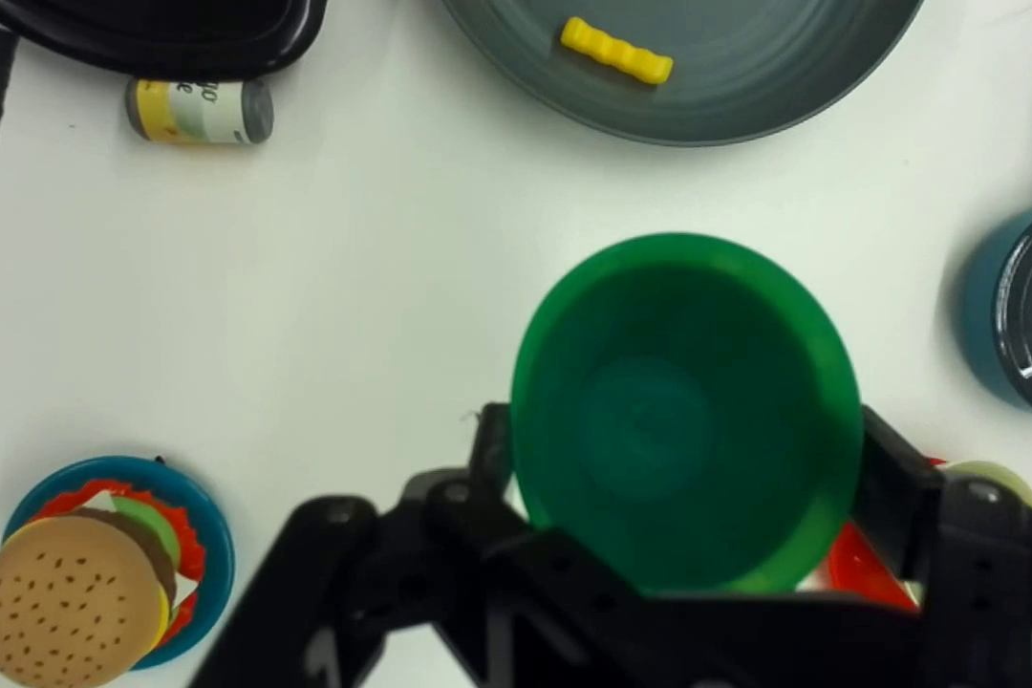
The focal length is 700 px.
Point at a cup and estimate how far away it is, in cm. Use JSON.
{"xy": [677, 412], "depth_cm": 18.6}
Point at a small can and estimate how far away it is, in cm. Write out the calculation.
Position in the image: (200, 111)
Edges: (199, 83), (199, 145)
Span in pixels = 145 - 83 = 62 px
Real span ~ 2.6 cm
Distance = focal length * real span / span in pixels = 700 * 2.6 / 62 = 29.4 cm
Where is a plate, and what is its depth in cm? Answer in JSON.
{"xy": [743, 91], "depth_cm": 33.8}
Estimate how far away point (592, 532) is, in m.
0.167
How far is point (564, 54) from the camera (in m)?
0.332
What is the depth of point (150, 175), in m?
0.314
